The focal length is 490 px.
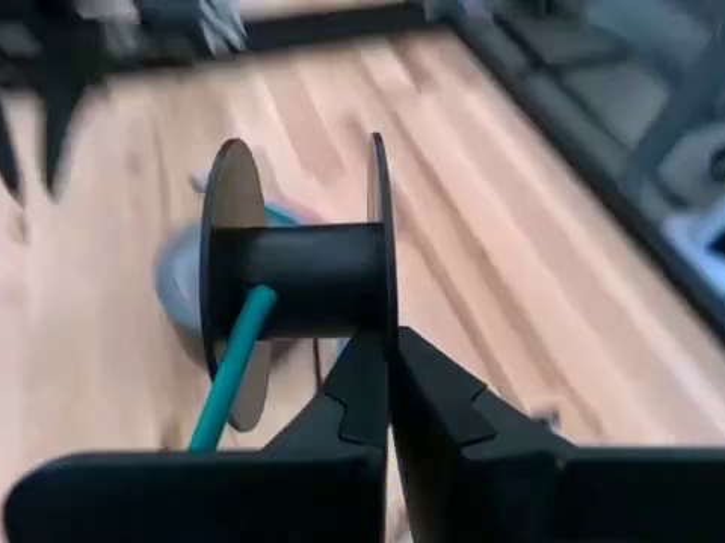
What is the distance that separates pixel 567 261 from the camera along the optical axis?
1.521 ft

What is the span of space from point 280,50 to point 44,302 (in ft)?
1.360

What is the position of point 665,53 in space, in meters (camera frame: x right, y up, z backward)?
(0.787, 0.568, -1.304)

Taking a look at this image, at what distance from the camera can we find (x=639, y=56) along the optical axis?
136.5 cm

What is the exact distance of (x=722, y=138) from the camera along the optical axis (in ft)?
6.181

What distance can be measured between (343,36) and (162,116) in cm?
26.2

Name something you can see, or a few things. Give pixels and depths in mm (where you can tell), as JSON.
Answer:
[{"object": "green cord", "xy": [231, 376]}, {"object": "black spool", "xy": [299, 272], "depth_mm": 113}]

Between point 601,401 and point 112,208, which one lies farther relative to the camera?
point 112,208

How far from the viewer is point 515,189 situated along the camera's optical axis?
0.514 meters

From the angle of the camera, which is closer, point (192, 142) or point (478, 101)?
point (192, 142)

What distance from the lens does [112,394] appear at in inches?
13.69

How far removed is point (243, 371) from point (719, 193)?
2051mm

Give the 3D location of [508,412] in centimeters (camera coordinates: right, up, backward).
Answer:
(2.0, -2.0, -6.9)

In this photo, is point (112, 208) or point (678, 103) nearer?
point (112, 208)

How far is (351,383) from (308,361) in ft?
1.020

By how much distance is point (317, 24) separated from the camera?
633mm

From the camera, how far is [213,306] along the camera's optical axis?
106 millimetres

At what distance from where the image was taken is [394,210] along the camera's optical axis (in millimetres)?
480
